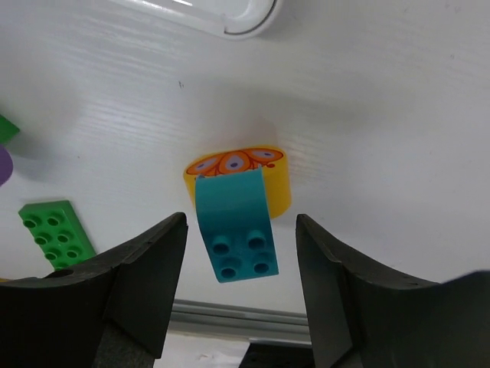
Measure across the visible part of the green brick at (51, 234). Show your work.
True span ≈ 3.4 cm
Edges: (36, 242), (78, 221)
Span in pixels = √((78 − 36)² + (242 − 221)²) = 47 px
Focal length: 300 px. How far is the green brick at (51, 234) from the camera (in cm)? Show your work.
Depth = focal length × true span ÷ span in pixels = 300 × 3.4 ÷ 47 = 21.7 cm
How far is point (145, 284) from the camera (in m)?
0.093
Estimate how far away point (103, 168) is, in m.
0.199
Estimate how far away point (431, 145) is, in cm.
20.2
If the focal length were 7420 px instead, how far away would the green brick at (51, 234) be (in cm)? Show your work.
Depth = focal length × true span ÷ span in pixels = 7420 × 3.4 ÷ 47 = 536.8 cm
